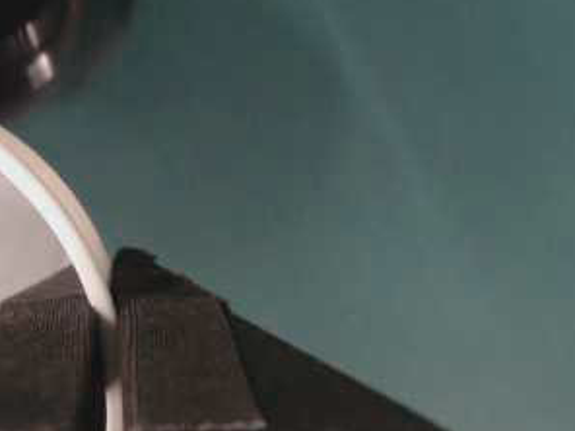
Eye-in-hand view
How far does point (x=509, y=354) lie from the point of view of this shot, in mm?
317
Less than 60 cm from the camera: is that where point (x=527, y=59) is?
yes
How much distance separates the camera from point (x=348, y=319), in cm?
31.7
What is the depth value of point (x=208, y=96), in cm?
30.9
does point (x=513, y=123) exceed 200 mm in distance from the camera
yes
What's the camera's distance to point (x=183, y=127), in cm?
31.0
